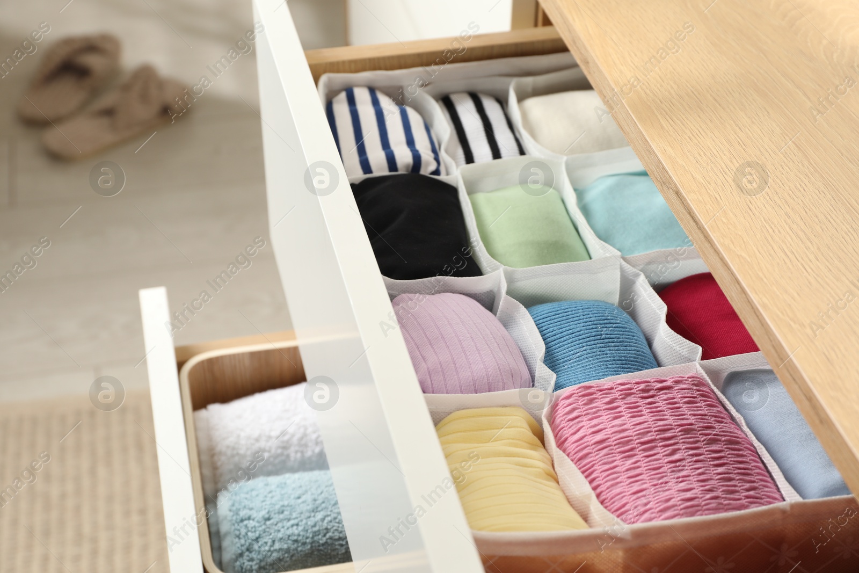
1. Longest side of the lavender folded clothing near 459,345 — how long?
4.3 in.
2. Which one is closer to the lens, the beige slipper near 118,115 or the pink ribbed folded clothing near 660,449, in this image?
The pink ribbed folded clothing.
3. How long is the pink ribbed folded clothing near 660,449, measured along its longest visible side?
6.2 in.
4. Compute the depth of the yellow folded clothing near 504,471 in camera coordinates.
27.7 in.
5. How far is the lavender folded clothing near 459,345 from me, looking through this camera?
31.0 in.
